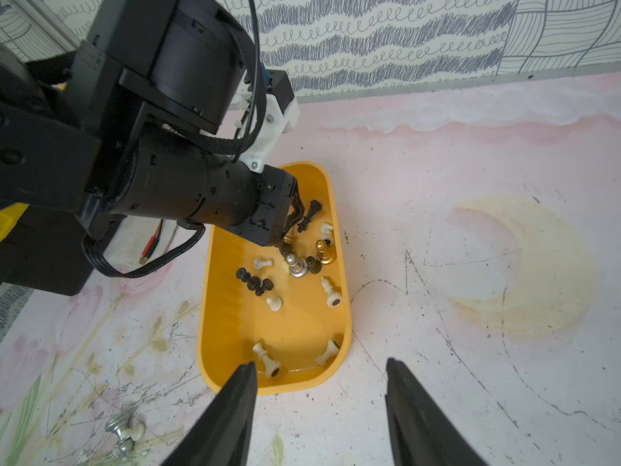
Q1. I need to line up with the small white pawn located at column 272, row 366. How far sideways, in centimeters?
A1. 5.0 cm left

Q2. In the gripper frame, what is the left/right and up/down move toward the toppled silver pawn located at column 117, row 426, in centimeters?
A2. 23.6 cm left / 24.4 cm down

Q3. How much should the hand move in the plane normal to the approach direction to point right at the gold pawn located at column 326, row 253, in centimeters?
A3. 1.1 cm right / 8.6 cm down

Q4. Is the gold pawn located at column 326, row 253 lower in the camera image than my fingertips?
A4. no

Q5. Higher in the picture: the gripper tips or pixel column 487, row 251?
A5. pixel column 487, row 251

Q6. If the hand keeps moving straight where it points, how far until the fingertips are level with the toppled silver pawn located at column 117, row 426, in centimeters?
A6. about 11.2 cm

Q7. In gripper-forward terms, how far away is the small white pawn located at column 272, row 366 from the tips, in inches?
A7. about 5.2 in

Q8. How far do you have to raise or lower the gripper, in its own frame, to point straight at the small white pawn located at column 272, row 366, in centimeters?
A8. 16.9 cm down

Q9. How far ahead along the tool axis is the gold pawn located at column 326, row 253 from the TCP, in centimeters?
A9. about 21.9 cm

